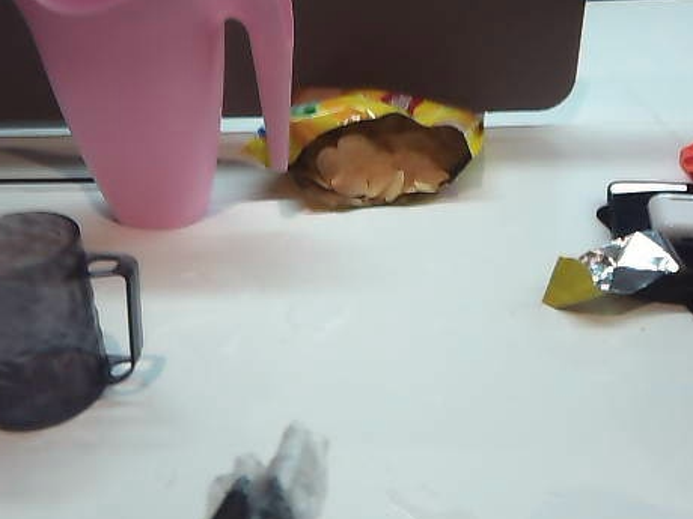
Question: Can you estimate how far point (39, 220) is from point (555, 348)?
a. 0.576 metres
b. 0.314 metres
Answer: b

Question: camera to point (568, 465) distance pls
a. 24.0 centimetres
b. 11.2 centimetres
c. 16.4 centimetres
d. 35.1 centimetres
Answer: d

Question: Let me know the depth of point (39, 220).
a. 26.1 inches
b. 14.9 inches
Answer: b

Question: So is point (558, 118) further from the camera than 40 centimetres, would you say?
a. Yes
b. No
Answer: a

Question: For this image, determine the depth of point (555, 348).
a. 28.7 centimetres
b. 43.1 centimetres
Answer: b

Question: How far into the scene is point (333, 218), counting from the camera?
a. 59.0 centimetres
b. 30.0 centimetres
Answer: a

